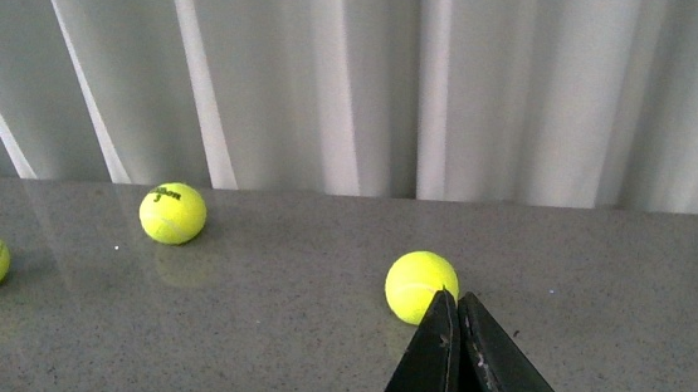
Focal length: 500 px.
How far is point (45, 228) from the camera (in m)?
0.608
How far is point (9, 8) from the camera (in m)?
0.585
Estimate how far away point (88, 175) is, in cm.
72.1
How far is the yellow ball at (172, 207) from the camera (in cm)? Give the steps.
True size ~ 6.8 cm
Edge pixels: (172, 184), (172, 244)
Size in pixels = 244 - 184 = 60 px
Depth = focal length * true size / size in pixels = 500 * 6.8 / 60 = 56.7 cm
